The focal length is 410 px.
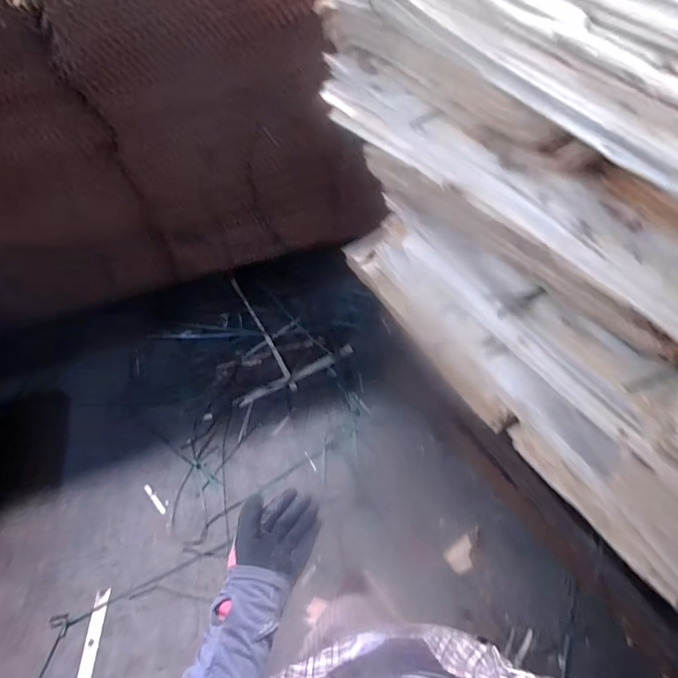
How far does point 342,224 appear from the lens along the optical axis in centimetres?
171.4

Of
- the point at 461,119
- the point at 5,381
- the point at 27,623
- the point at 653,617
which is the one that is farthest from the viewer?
the point at 5,381

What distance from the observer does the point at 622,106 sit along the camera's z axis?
42.2 centimetres

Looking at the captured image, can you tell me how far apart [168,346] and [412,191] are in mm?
1245

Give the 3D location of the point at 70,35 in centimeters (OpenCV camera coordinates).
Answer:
(-63.1, -71.2, 96.5)

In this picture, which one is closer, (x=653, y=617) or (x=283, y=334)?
(x=653, y=617)

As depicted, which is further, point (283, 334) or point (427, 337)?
point (283, 334)

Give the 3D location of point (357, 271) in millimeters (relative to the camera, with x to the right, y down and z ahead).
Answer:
(59, -211, 1275)

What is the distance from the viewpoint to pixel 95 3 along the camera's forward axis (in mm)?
934

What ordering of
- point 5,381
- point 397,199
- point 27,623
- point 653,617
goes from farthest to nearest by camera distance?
point 5,381, point 27,623, point 653,617, point 397,199

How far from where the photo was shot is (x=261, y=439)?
1442mm

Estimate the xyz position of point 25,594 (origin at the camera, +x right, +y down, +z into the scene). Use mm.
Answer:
(-933, 759, 1207)

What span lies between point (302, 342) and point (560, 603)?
1.166 meters

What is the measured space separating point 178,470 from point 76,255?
3.047 ft

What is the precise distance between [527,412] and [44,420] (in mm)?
1588

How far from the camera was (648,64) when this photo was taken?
39.3 cm

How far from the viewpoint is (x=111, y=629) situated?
3.717ft

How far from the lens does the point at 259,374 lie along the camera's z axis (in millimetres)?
1592

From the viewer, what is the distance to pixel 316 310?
1.697 metres

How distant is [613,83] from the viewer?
0.422 meters

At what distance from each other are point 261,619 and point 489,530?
3.416 ft

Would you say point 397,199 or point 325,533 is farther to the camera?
point 325,533

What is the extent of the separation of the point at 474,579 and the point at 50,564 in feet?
4.227
